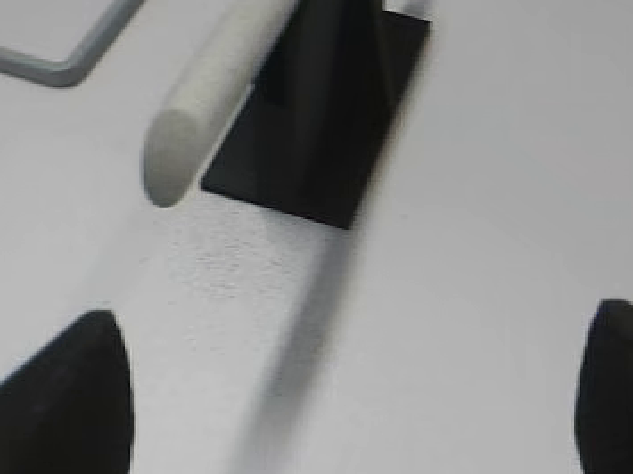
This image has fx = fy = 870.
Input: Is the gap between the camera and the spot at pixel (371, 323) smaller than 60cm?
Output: Yes
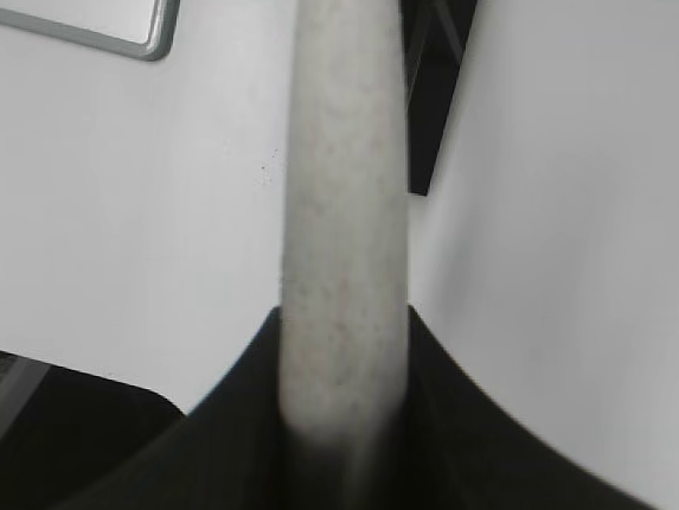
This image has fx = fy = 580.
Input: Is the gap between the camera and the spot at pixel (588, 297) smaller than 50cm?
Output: Yes
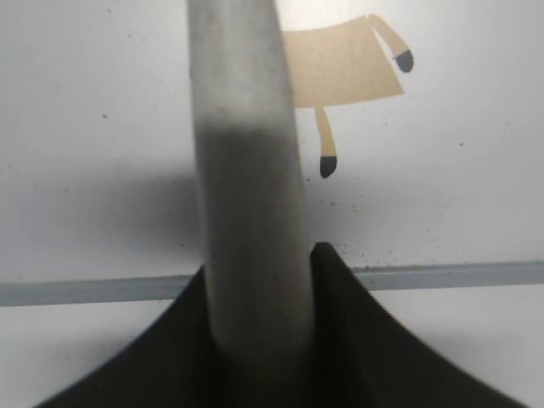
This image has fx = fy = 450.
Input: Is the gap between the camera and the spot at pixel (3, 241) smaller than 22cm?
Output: Yes
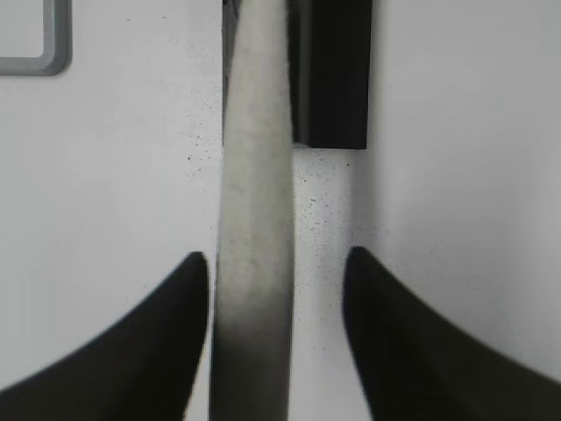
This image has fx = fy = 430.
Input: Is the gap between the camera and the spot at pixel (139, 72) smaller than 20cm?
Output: No
